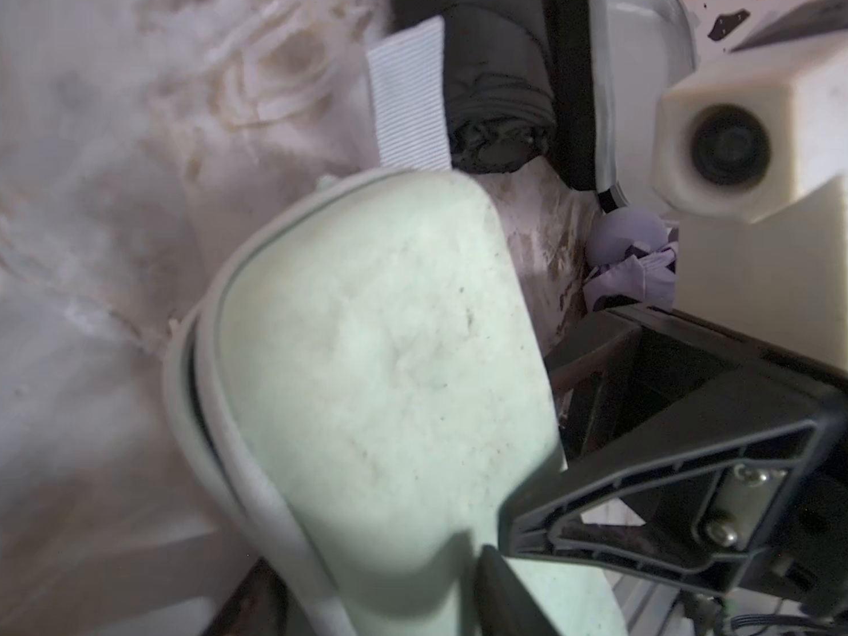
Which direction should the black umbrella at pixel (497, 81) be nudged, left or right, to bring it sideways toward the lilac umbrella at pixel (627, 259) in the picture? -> right
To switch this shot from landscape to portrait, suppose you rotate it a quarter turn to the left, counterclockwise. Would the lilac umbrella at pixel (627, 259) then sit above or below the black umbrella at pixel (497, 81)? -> above
